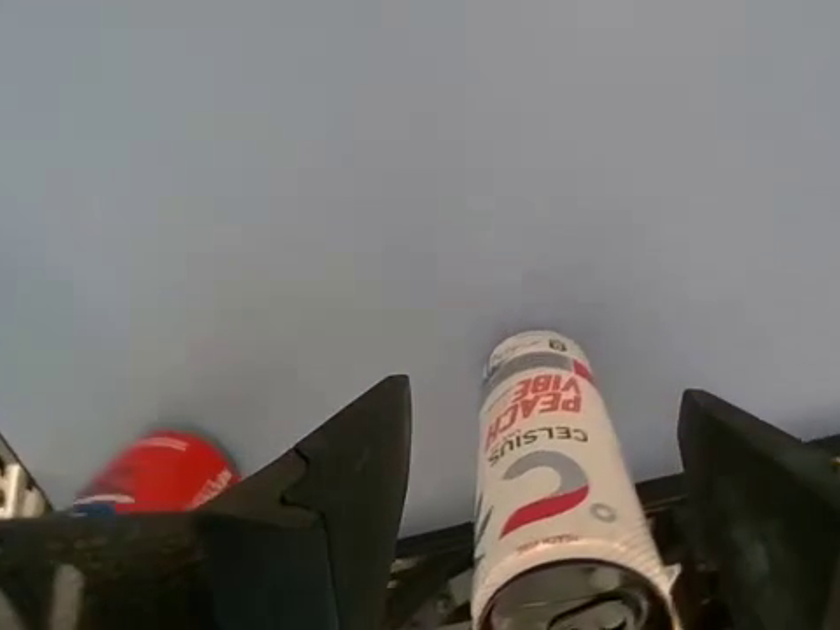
Operator: How far left/right must the TCP travel to sit in line with the red can located at (168, 473)?
A: 6.4 in left
B: 6.4 in right
Robot: A
Operator: To reach the slim white can located at (569, 571), how far do I go left or right, up or down, forward or back?
A: 0.3 in right / 2.3 in down / 0.8 in forward
B: 0.3 in right / 2.3 in up / 0.8 in forward
Robot: A
Operator: How far is the red can located at (168, 473) in front of your fingers, counting only the direction they point?
A: 3.0 in
B: 1.9 in
C: 7.6 in
D: 4.8 in
Robot: D
